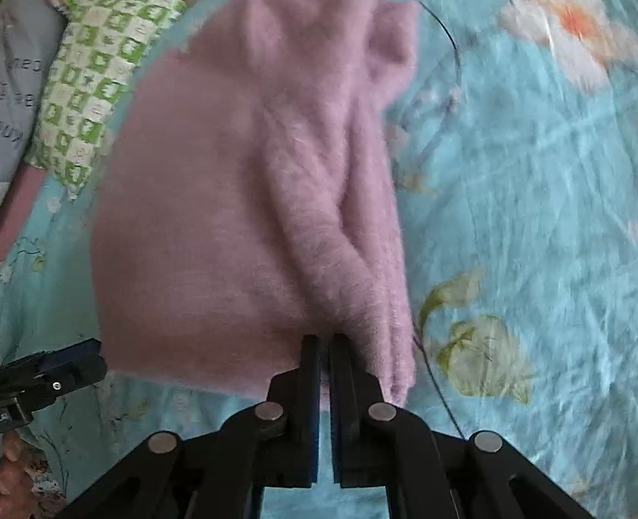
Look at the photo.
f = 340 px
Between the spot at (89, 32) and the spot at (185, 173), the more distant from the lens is the spot at (89, 32).
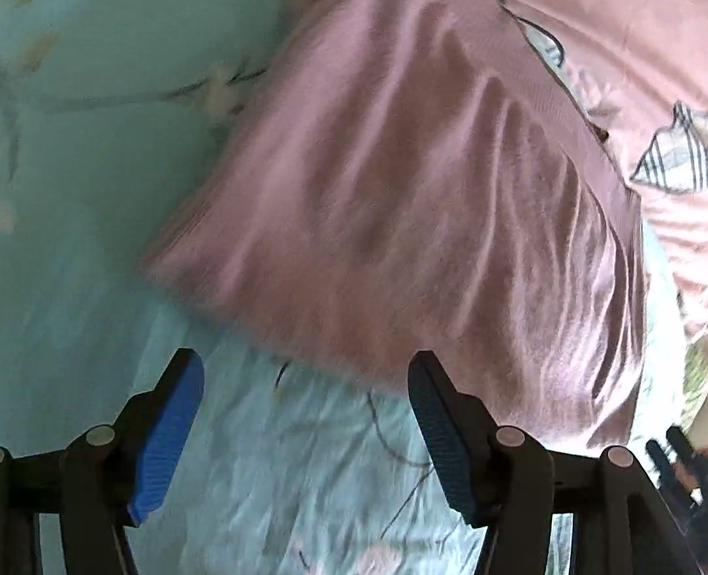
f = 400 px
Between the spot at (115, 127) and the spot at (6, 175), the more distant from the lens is the spot at (115, 127).
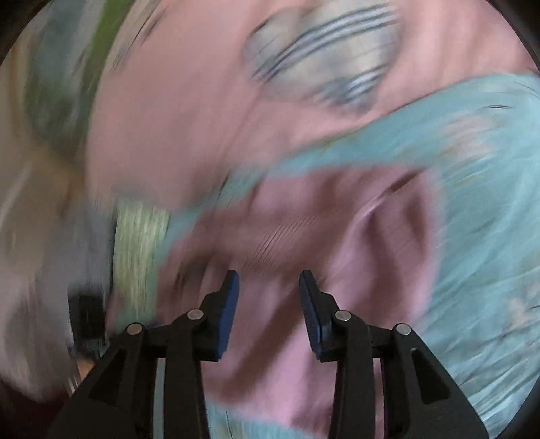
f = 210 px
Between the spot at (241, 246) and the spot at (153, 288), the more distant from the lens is the spot at (153, 288).
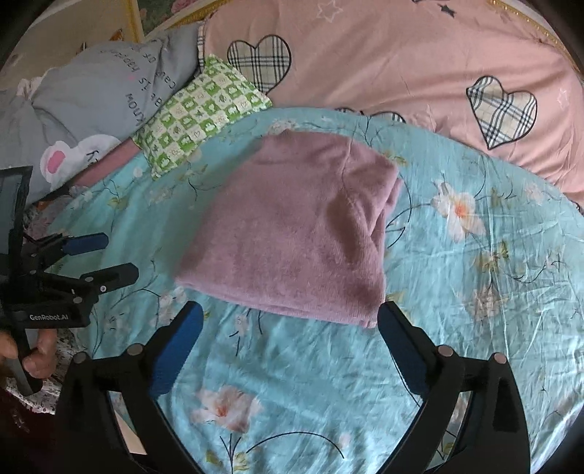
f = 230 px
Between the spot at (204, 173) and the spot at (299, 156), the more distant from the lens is the spot at (204, 173).
